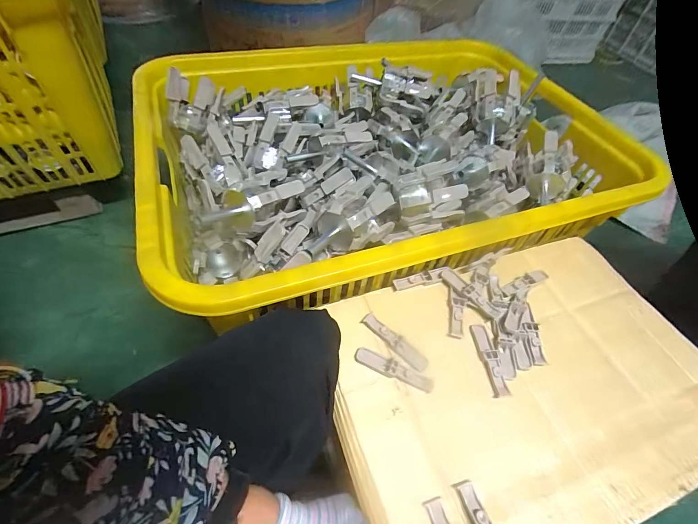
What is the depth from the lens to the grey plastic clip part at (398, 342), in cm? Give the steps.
Edges: (365, 315), (425, 369)
Physical size across the line of sight: about 10.7 cm
Size in the image = sqrt((425 - 365)^2 + (369 - 315)^2) = 81 px
Focal length: about 350 px
Depth = focal length * physical size / size in the image = 350 * 10.7 / 81 = 46.2 cm
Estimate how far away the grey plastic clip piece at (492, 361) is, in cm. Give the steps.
Edges: (477, 324), (503, 397)
Physical size across the line of sight: about 10.1 cm
Size in the image = sqrt((503 - 477)^2 + (397 - 324)^2) = 77 px
Depth = focal length * physical size / size in the image = 350 * 10.1 / 77 = 45.9 cm
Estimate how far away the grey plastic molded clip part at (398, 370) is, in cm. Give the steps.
Edges: (355, 352), (432, 387)
Physical size across the line of sight: about 10.6 cm
Size in the image = sqrt((432 - 355)^2 + (387 - 352)^2) = 85 px
Depth = focal length * physical size / size in the image = 350 * 10.6 / 85 = 43.6 cm
